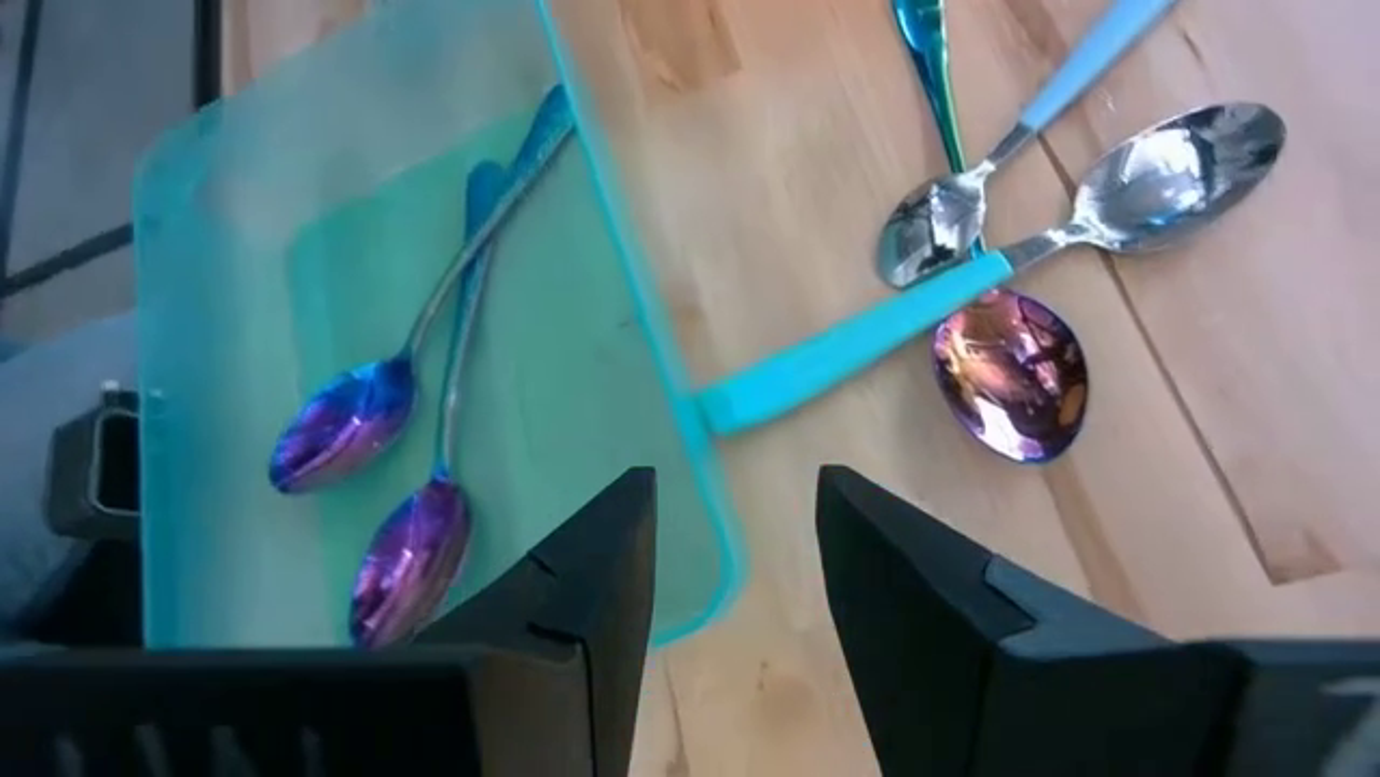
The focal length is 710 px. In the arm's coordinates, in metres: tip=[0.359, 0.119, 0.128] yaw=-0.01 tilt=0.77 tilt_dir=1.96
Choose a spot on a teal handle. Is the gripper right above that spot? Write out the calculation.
Teal handle: at (803, 370)
Spot straight below the gripper: (867, 572)
Offset right in the picture: about -0.015 m
Offset up in the picture: about 0.065 m
Picture right, in the arm's axes = (cos(yaw), sin(yaw)) = (cos(-0.01), sin(-0.01)) = (1.000, -0.010)
Picture up, in the arm's axes = (-sin(yaw), cos(yaw)) = (0.010, 1.000)
Move = offset right * picture right + offset up * picture up = -0.015 * (1.000, -0.010) + 0.065 * (0.010, 1.000) = (-0.014, 0.065) m
Target = tip + move = (0.359, 0.119) + (-0.014, 0.065) = (0.345, 0.184) m
Length of the move = sqrt((-0.014)^2 + 0.065^2) = 0.066 m
Lined up (within 0.02 m)? 0.066 >= 0.02, so no
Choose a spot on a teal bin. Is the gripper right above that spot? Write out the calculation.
Teal bin: at (298, 191)
Spot straight below the gripper: (867, 572)
Offset right in the picture: about -0.242 m
Offset up in the picture: about 0.176 m
Picture right, in the arm's axes = (cos(yaw), sin(yaw)) = (cos(-0.01), sin(-0.01)) = (1.000, -0.010)
Picture up, in the arm's axes = (-sin(yaw), cos(yaw)) = (0.010, 1.000)
Move = offset right * picture right + offset up * picture up = -0.242 * (1.000, -0.010) + 0.176 * (0.010, 1.000) = (-0.240, 0.178) m
Target = tip + move = (0.359, 0.119) + (-0.240, 0.178) = (0.119, 0.297) m
Length of the move = sqrt((-0.240)^2 + 0.178^2) = 0.299 m
Lined up (within 0.02 m)? 0.299 >= 0.02, so no
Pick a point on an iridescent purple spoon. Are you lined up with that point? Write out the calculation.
Iridescent purple spoon: at (348, 424)
Spot straight below the gripper: (867, 572)
Offset right in the picture: about -0.188 m
Offset up in the picture: about 0.057 m
Picture right, in the arm's axes = (cos(yaw), sin(yaw)) = (cos(-0.01), sin(-0.01)) = (1.000, -0.010)
Picture up, in the arm's axes = (-sin(yaw), cos(yaw)) = (0.010, 1.000)
Move = offset right * picture right + offset up * picture up = -0.188 * (1.000, -0.010) + 0.057 * (0.010, 1.000) = (-0.187, 0.059) m
Target = tip + move = (0.359, 0.119) + (-0.187, 0.059) = (0.172, 0.178) m
Length of the move = sqrt((-0.187)^2 + 0.059^2) = 0.196 m
Lined up (within 0.02 m)? 0.196 >= 0.02, so no
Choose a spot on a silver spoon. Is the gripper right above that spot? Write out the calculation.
Silver spoon: at (1180, 171)
Spot straight below the gripper: (867, 572)
Offset right in the picture: about 0.103 m
Offset up in the picture: about 0.111 m
Picture right, in the arm's axes = (cos(yaw), sin(yaw)) = (cos(-0.01), sin(-0.01)) = (1.000, -0.010)
Picture up, in the arm's axes = (-sin(yaw), cos(yaw)) = (0.010, 1.000)
Move = offset right * picture right + offset up * picture up = 0.103 * (1.000, -0.010) + 0.111 * (0.010, 1.000) = (0.104, 0.110) m
Target = tip + move = (0.359, 0.119) + (0.104, 0.110) = (0.463, 0.229) m
Length of the move = sqrt(0.104^2 + 0.110^2) = 0.151 m
Lined up (within 0.02 m)? 0.151 >= 0.02, so no
